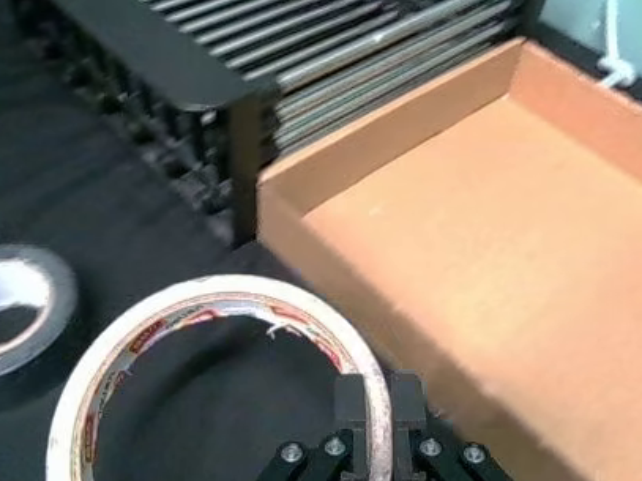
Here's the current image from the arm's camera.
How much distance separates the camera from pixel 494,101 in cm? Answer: roughly 38.0 cm
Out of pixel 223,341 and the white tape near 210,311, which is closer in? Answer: the white tape near 210,311
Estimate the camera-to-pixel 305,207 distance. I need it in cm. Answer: roughly 30.2 cm
